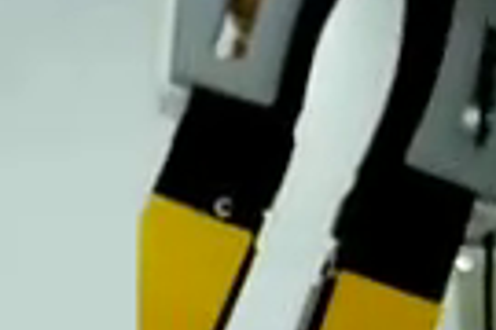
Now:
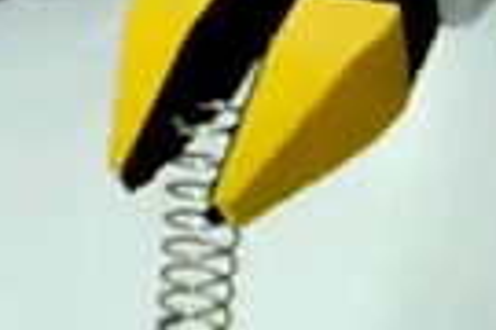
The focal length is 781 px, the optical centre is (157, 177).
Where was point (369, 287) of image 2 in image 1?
hidden
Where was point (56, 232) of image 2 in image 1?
out of view
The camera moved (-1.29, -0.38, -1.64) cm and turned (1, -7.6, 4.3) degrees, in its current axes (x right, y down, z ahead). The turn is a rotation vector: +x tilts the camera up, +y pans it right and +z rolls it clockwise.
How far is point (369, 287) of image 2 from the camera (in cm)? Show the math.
Match in image 1: hidden, so can't triangulate
Depth ≈ 48.4 cm
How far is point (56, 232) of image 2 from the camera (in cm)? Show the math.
Match in image 1: out of view, so can't triangulate
Depth ≈ 59.0 cm
